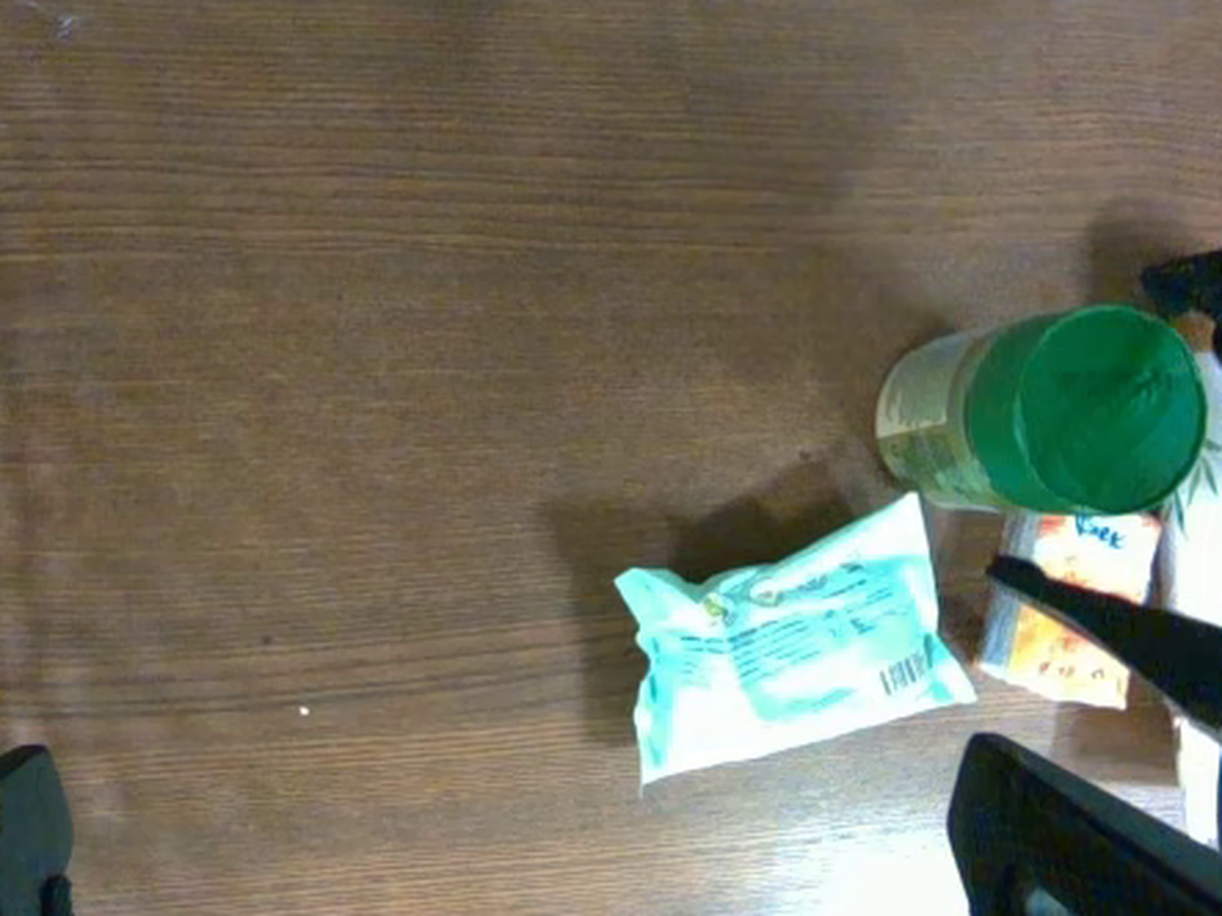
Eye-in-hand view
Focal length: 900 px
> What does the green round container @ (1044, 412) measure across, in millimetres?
60
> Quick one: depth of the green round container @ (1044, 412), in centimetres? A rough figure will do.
27
